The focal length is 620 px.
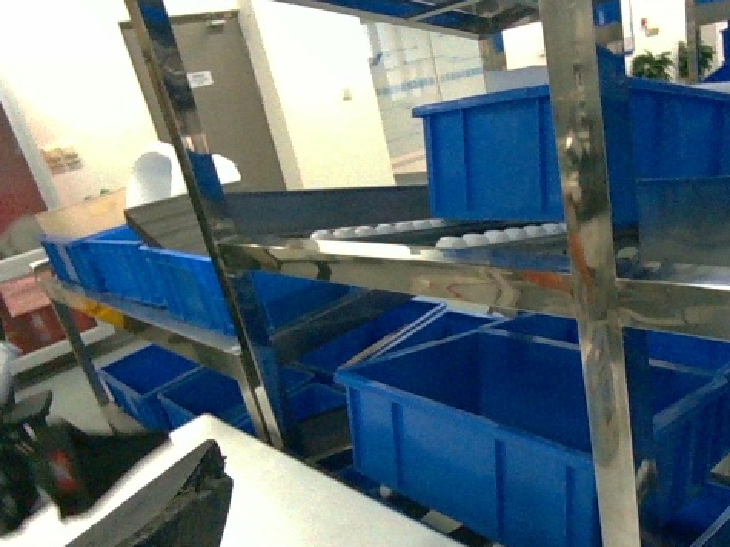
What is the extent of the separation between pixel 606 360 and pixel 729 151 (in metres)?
0.67

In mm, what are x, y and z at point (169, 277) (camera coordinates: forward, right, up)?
(1282, -389, -11)

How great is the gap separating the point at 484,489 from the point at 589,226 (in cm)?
43.7

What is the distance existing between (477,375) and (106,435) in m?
0.80

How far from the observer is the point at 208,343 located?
3.791 feet

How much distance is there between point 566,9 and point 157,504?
39.1 centimetres

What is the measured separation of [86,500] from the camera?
1.257ft

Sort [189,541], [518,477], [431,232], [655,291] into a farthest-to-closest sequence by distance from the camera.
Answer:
[431,232] > [518,477] > [655,291] > [189,541]

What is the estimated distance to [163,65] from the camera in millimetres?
873

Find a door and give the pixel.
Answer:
[195,88]

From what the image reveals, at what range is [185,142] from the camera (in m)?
0.90

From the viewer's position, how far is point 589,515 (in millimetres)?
615

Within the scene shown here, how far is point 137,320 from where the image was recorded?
1419 mm

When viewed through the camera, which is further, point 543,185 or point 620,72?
point 543,185

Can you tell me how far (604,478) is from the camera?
485mm

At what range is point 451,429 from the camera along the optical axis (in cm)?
76.8

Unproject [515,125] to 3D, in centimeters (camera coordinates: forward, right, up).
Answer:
(81.1, 19.8, 19.4)

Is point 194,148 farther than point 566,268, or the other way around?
point 194,148
